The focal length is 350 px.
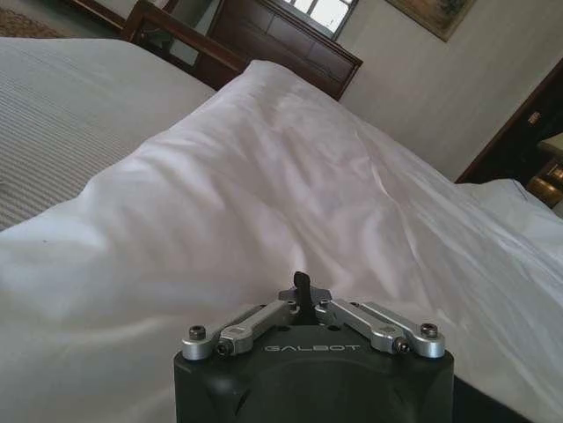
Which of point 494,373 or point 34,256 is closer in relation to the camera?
point 34,256

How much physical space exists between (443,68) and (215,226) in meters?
3.51

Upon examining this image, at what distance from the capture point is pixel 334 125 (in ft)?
2.69

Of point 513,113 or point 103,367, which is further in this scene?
point 513,113

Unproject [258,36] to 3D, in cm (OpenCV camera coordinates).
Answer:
(-19.1, -136.5, 262.9)

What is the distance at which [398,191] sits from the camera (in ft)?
2.05

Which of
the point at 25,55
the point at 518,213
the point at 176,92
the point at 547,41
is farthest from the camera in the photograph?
the point at 547,41

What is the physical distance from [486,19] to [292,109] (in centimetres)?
308.3

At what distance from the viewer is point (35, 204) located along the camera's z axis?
15.49 inches

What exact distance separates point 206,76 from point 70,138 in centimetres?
239.7

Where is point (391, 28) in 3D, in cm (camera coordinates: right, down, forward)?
(93.3, -162.2, 298.4)

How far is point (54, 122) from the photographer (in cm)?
55.5

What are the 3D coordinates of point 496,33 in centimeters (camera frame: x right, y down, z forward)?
(184.1, -157.0, 297.0)

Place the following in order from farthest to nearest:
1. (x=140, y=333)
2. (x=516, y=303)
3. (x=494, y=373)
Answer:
(x=516, y=303)
(x=494, y=373)
(x=140, y=333)

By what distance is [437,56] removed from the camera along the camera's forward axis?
10.061ft

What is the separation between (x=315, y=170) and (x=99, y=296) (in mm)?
351

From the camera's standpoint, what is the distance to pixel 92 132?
0.59 metres

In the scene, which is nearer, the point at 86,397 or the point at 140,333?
the point at 86,397

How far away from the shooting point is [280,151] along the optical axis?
44.9cm

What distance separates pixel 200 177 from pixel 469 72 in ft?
11.70

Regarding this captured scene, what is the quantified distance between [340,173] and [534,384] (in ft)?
1.07

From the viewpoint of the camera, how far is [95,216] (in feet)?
0.63

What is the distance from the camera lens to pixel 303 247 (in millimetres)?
276
